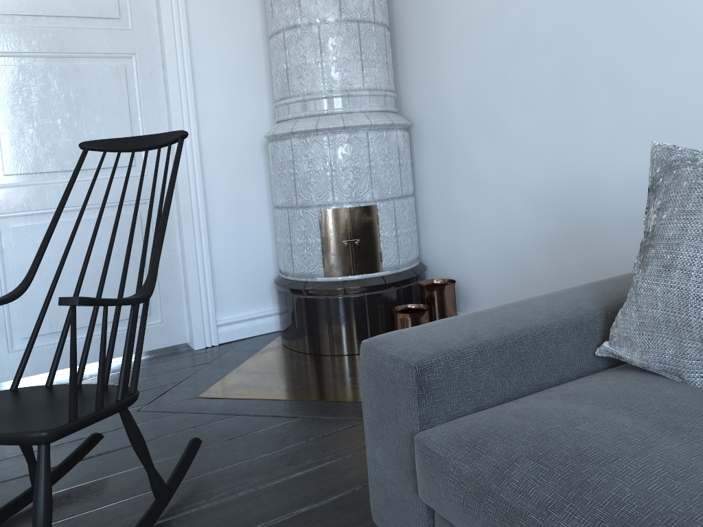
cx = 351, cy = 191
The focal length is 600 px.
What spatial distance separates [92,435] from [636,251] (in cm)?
182

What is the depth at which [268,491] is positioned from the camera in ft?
5.31

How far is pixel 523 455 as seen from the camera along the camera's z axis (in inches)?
37.1

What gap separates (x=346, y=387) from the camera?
7.62 feet

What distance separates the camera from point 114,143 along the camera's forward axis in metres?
1.92

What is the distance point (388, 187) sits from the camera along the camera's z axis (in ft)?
9.12

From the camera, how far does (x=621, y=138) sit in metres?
2.00

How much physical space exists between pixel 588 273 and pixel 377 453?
1.24 meters

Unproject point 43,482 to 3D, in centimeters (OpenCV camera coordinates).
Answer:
(-60, 56, 117)

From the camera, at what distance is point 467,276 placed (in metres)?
2.77

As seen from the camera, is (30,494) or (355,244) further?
(355,244)

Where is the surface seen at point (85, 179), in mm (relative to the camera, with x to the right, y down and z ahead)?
(-1258, -57, 2858)

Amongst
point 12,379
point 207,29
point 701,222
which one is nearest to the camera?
point 701,222

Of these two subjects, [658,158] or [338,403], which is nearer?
[658,158]

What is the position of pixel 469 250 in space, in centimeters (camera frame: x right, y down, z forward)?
(53, 27, 275)

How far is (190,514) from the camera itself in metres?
1.54

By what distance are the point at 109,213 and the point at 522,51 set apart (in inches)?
79.6

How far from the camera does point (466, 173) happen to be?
2710mm

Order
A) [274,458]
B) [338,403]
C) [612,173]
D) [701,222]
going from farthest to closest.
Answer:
[338,403] > [612,173] > [274,458] > [701,222]

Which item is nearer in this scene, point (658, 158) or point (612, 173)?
point (658, 158)

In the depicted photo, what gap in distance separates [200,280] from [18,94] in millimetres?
1197

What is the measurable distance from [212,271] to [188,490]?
1514 mm

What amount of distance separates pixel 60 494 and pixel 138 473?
0.68 feet
